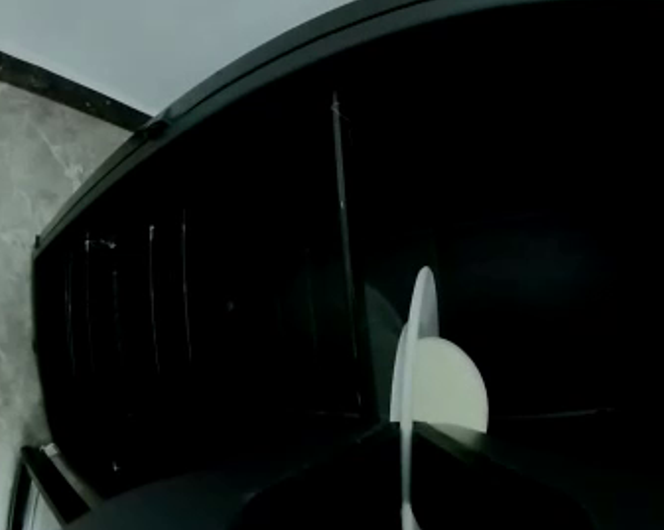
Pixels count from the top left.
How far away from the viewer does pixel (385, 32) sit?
about 110 mm
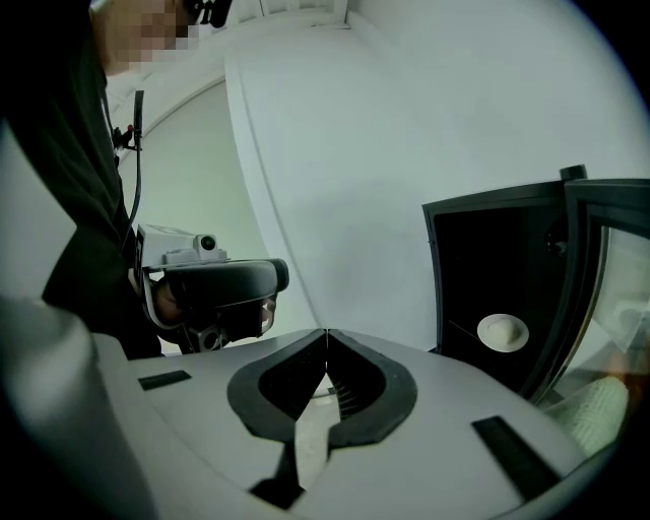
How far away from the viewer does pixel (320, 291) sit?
about 757 mm
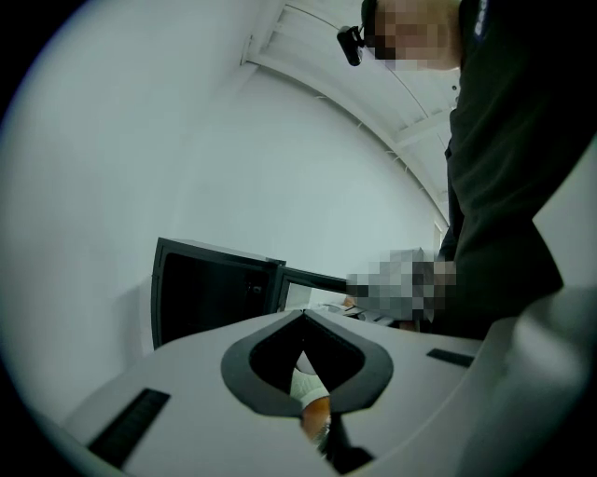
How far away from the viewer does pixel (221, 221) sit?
about 753 mm
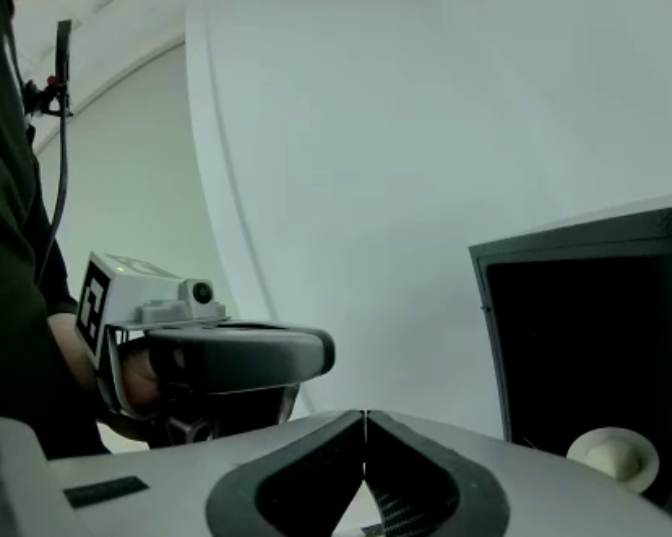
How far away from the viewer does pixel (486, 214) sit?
about 669 mm
